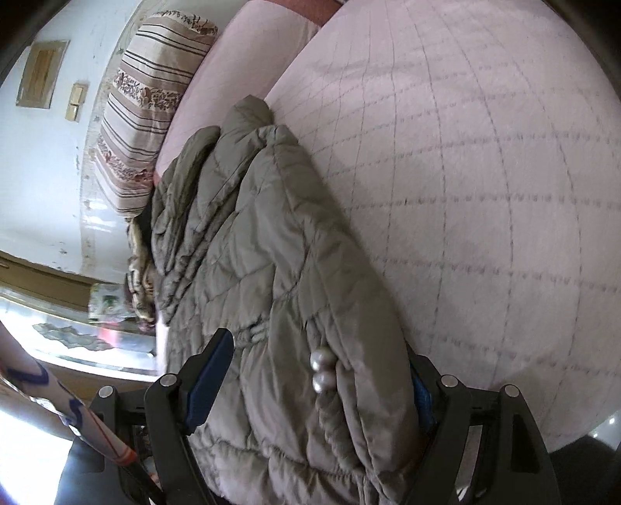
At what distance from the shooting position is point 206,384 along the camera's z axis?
74 mm

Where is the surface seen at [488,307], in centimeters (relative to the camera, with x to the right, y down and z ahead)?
(7.6, 1.7, 7.9)

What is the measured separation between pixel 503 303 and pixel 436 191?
6.6 centimetres

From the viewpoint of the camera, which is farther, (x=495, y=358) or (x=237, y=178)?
(x=237, y=178)

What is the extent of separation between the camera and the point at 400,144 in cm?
13.3

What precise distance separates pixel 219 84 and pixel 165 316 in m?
0.59

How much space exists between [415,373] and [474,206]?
8.0 centimetres

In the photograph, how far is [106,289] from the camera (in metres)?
1.05

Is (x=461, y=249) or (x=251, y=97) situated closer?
(x=461, y=249)

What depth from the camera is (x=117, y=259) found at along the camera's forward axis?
3.713ft

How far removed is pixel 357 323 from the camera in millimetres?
84

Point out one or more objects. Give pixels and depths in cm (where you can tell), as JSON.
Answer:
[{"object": "olive-green quilted jacket", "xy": [252, 233]}, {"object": "pale pink quilted bed cover", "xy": [485, 194], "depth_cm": 8.5}]

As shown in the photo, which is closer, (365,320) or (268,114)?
(365,320)

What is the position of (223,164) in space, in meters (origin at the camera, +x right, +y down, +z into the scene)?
(-0.111, -0.136, 0.281)

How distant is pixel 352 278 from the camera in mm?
97

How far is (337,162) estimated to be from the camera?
0.603 feet

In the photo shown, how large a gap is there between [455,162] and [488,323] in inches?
3.24

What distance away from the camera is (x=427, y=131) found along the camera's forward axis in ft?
0.38
